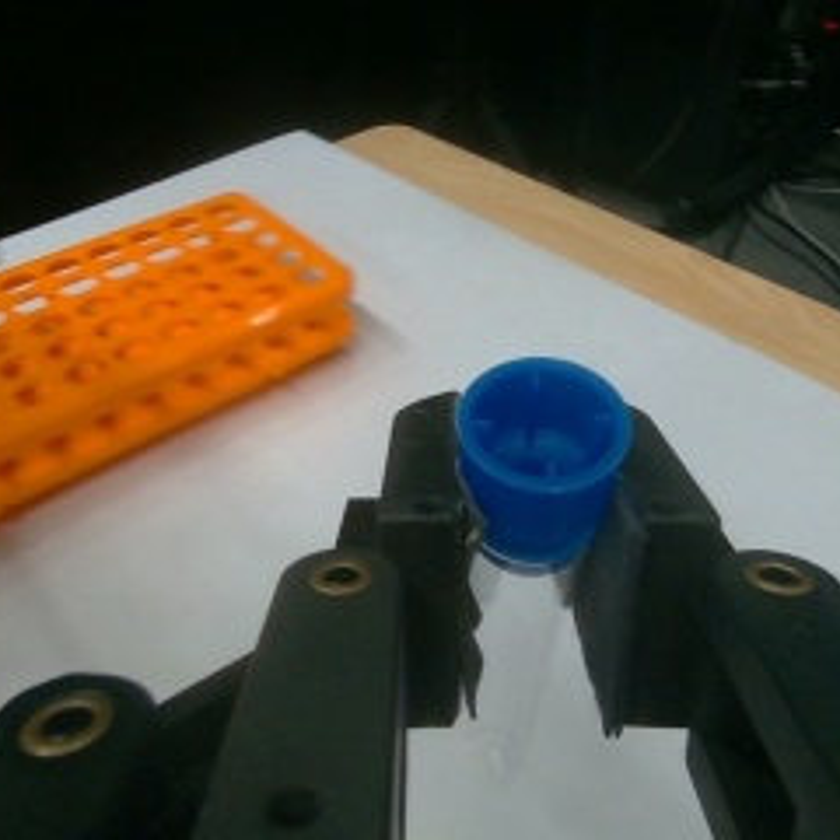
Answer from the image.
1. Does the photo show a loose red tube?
No
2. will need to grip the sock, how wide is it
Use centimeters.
Not in view
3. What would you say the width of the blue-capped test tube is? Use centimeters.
1.7 centimeters
